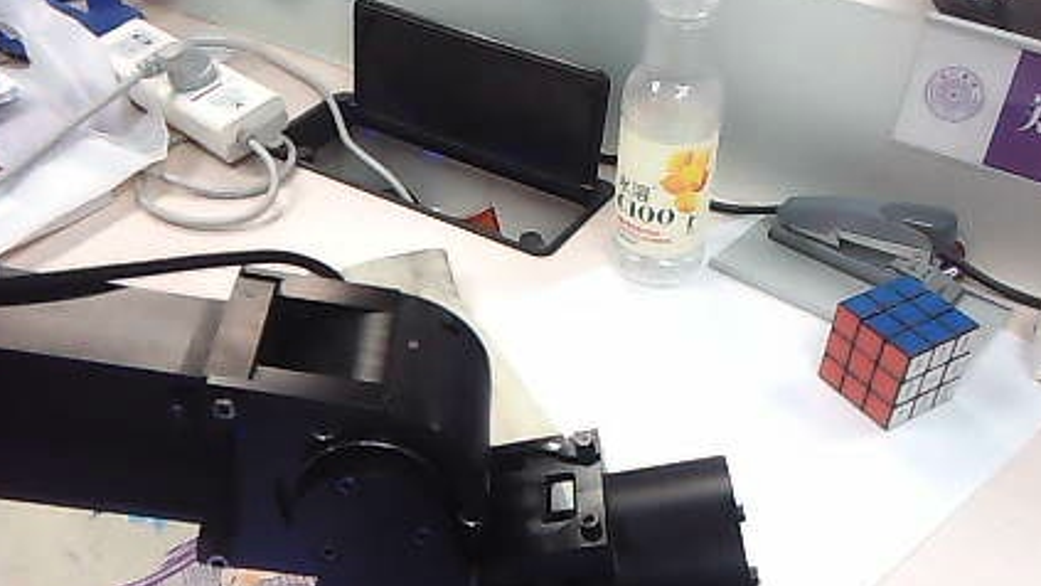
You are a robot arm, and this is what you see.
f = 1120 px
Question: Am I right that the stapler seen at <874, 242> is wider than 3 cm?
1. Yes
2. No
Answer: 1

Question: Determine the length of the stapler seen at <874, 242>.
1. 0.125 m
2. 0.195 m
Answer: 1

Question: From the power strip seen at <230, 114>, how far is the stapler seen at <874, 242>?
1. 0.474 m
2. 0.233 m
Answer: 1

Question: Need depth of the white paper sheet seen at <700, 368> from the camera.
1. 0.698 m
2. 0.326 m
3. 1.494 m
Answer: 1

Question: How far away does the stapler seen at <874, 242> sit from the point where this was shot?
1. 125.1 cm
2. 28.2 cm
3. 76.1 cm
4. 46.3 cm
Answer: 3

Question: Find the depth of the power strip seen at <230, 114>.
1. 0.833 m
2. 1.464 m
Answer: 1

